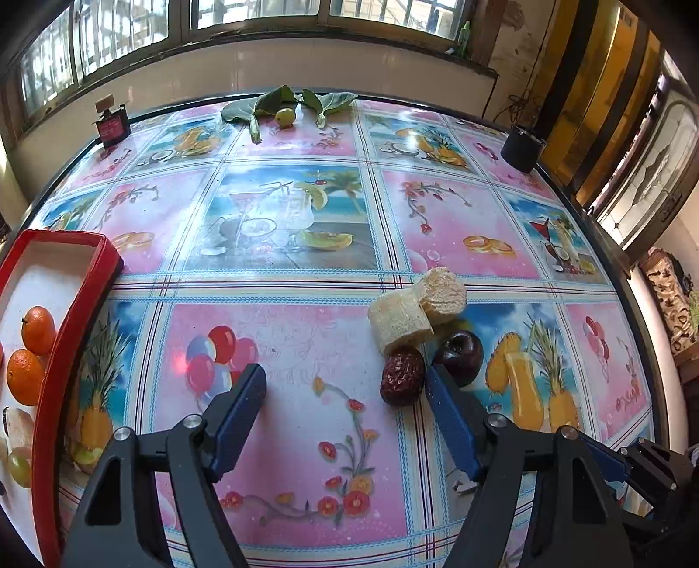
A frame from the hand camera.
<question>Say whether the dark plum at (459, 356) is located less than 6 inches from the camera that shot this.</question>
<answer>yes</answer>
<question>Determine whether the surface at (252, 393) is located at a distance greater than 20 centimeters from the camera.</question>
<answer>no</answer>
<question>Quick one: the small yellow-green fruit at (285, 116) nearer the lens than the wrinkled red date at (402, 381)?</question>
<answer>no</answer>
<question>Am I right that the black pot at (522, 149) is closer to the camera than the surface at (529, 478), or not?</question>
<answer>no</answer>
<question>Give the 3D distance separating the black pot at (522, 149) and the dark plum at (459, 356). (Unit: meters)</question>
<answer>0.335 meters</answer>
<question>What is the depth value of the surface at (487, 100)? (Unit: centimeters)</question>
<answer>84.2 centimeters</answer>
